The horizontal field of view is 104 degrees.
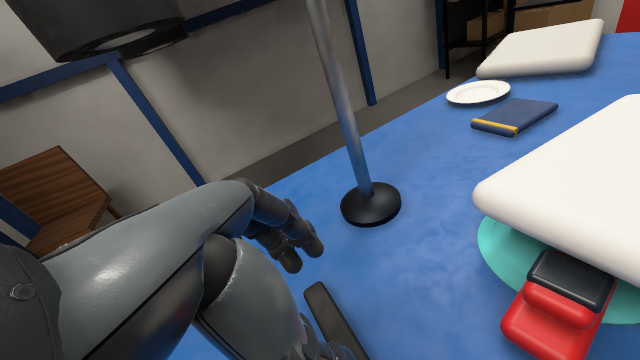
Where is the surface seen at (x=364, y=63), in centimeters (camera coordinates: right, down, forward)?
(48.9, -128.1, 278.1)

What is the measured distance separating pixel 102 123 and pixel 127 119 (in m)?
0.182

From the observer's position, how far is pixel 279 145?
2.851 metres

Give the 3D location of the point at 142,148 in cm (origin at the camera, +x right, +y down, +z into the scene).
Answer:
(-162.7, -28.9, 231.8)

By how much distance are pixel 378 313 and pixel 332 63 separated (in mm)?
342

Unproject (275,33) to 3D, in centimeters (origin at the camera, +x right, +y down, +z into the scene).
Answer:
(-42.0, -138.4, 238.9)

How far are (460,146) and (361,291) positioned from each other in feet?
1.316

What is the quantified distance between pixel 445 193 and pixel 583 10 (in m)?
3.328

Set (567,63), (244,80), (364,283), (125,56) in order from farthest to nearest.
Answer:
(244,80), (125,56), (567,63), (364,283)

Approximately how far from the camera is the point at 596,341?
248 mm

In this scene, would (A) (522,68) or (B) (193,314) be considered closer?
(B) (193,314)

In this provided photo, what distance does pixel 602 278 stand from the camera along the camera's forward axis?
238 millimetres

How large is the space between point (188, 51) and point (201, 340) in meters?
2.431

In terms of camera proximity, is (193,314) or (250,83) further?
(250,83)

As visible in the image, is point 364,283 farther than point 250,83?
No

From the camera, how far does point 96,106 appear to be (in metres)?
2.068

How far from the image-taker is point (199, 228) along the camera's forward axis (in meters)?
0.079

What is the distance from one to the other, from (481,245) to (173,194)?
282.4cm

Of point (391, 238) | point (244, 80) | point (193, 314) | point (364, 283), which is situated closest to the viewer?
point (193, 314)

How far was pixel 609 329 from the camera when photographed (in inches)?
9.92

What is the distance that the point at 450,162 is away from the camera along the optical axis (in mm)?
533

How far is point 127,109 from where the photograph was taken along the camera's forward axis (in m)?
2.159

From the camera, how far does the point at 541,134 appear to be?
513 mm
